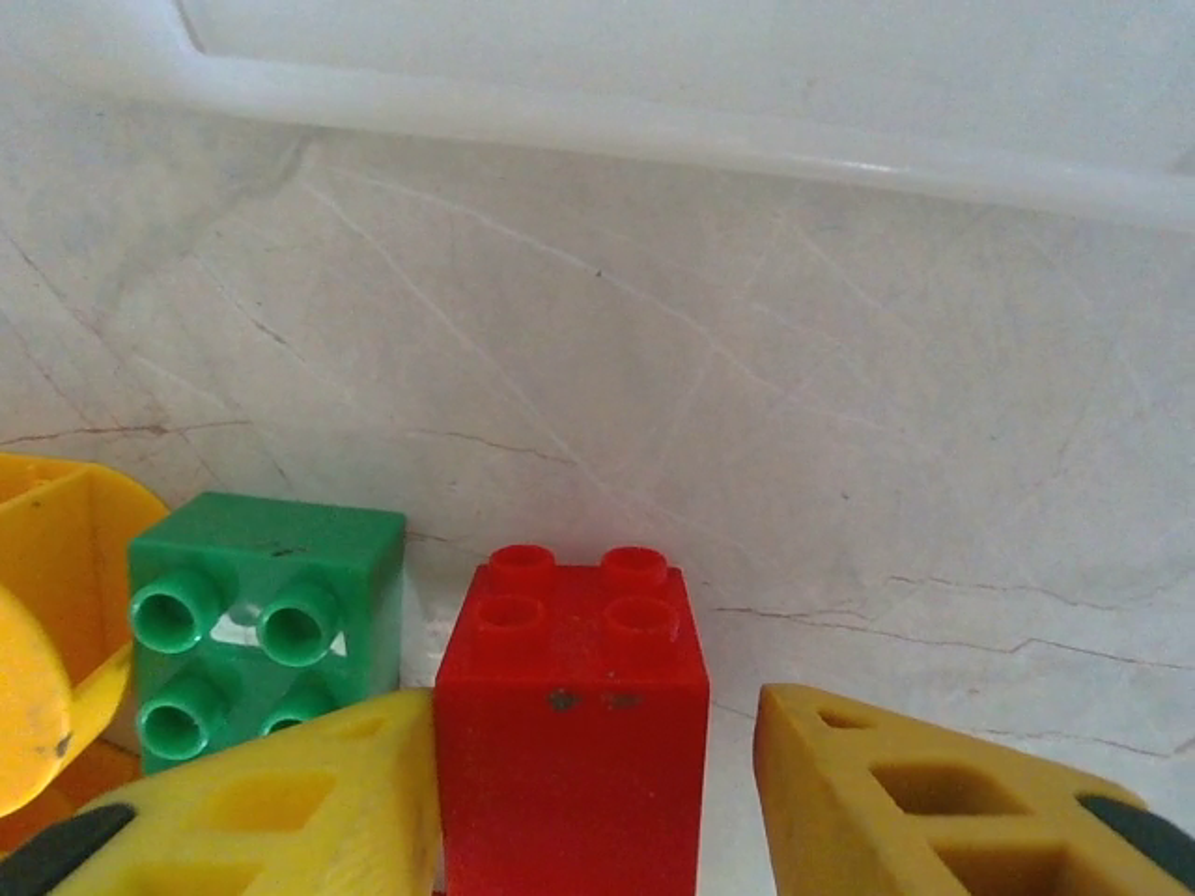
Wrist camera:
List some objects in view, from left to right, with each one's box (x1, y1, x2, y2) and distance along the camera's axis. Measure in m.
- yellow plastic toy: [0, 454, 166, 816], 0.103 m
- white plastic tray: [0, 0, 1195, 230], 0.095 m
- green toy block: [129, 493, 405, 773], 0.093 m
- red toy block: [433, 545, 710, 896], 0.079 m

